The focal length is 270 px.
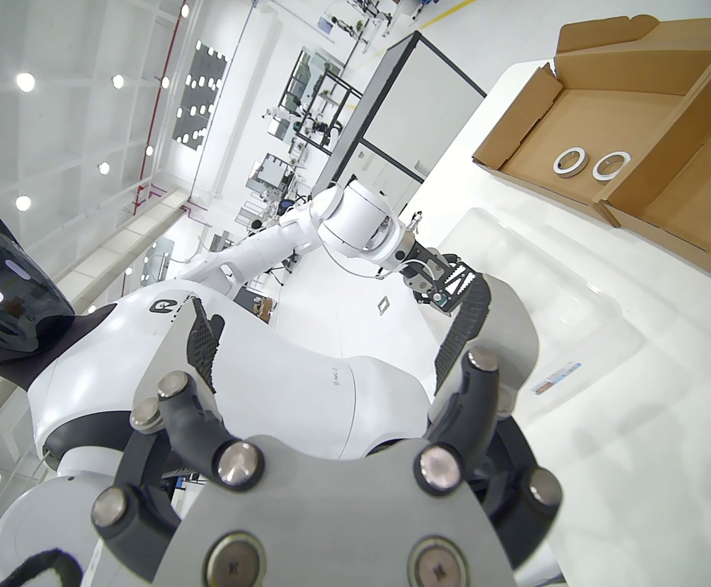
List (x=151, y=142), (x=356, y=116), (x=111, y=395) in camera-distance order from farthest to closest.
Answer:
(x=151, y=142)
(x=356, y=116)
(x=111, y=395)

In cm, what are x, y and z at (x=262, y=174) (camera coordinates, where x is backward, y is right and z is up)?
(-426.9, -126.9, 180.5)

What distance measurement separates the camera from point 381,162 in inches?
37.37

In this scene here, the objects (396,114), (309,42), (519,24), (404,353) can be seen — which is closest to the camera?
(396,114)

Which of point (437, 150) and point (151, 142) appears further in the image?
point (151, 142)

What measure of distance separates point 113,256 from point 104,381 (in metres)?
5.410

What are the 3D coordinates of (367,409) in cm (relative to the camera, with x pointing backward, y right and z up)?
(-45.8, 4.5, -21.4)

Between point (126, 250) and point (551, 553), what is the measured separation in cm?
584.9

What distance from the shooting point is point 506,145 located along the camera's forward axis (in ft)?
1.770

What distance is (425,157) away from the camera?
993 mm

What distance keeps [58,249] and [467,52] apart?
586.2cm

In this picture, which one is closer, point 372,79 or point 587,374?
point 587,374

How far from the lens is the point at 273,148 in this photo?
4824mm

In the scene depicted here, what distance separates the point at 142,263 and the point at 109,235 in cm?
72.5

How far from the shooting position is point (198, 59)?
414.4 cm

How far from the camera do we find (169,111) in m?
4.494

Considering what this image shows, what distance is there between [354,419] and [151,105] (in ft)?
19.734

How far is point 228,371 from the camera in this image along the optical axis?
38.6 centimetres

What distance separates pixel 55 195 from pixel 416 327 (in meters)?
4.956

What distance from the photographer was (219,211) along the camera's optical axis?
18.338 ft

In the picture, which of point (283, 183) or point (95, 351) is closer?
point (95, 351)

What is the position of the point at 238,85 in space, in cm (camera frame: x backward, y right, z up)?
(-434.9, -171.3, 338.5)

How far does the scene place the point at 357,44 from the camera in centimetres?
403.3
